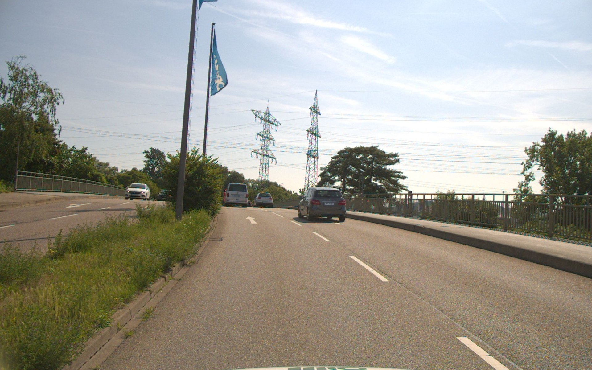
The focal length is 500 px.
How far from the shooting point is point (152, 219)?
1402cm

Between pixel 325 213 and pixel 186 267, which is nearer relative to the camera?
pixel 186 267

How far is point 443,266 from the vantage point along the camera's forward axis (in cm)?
964

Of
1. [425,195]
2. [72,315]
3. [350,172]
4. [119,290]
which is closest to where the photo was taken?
[72,315]

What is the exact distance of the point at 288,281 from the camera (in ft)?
27.1

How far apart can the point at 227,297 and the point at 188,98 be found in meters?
10.2

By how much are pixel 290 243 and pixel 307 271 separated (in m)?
4.62

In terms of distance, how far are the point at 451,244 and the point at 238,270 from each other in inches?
264

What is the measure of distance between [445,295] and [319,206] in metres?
15.0

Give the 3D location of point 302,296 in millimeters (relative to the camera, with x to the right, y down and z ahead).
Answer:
(15, 1561, 7138)

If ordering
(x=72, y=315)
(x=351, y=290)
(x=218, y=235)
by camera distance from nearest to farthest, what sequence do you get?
(x=72, y=315)
(x=351, y=290)
(x=218, y=235)

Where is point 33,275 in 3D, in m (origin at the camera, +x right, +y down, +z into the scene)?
(-3.21, 1.07, 5.98)

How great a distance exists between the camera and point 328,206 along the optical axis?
22156 millimetres

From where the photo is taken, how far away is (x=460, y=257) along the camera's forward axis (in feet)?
35.8

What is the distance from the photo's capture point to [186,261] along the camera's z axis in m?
9.52

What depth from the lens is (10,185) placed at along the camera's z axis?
31430mm

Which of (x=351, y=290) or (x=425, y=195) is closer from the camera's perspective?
(x=351, y=290)

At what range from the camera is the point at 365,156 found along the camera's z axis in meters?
66.1

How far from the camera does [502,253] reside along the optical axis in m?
11.4

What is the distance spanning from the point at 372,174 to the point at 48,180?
4028 centimetres

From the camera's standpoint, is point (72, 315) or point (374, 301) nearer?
point (72, 315)

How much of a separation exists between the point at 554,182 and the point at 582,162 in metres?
4.27

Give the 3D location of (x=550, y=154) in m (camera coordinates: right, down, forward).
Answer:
(34.54, -3.68, 68.84)
